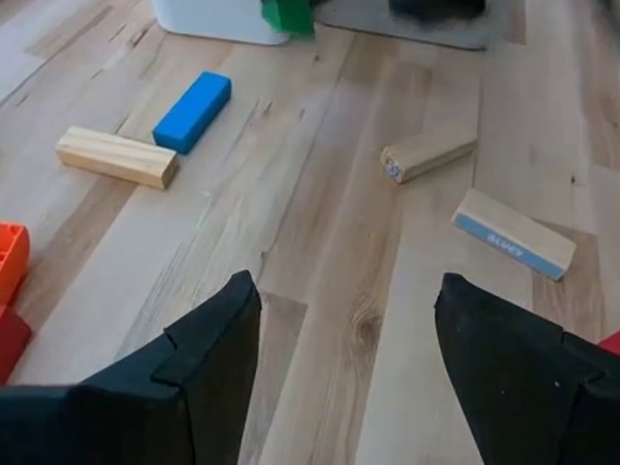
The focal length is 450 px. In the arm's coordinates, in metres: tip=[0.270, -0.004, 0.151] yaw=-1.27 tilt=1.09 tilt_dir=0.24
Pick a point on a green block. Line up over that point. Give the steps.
Green block: at (287, 7)
Going straight down, the gripper lands at: (293, 455)
Offset right in the picture ≈ -0.019 m
Offset up in the picture ≈ 0.250 m
Picture right, in the arm's axes = (cos(yaw), sin(yaw)) = (cos(-1.27), sin(-1.27)) = (0.296, -0.955)
Picture up, in the arm's axes = (-sin(yaw), cos(yaw)) = (0.955, 0.296)
Move = offset right · picture right + offset up · picture up = -0.019 · (0.296, -0.955) + 0.250 · (0.955, 0.296) = (0.233, 0.092) m
Target = tip + move = (0.270, -0.004) + (0.233, 0.092) = (0.503, 0.088) m
Length of the move = √(0.233² + 0.092²) = 0.251 m
Lined up to begin with (within 0.02 m)? 0.251 ≥ 0.02, so no
